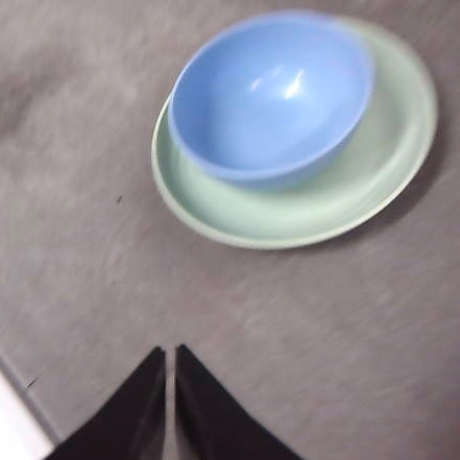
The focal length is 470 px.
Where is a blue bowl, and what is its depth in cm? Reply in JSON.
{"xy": [269, 99], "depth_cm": 37.7}
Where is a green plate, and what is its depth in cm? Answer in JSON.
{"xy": [385, 153], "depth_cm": 32.9}
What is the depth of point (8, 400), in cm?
34.7
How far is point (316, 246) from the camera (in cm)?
32.6
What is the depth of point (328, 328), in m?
0.301
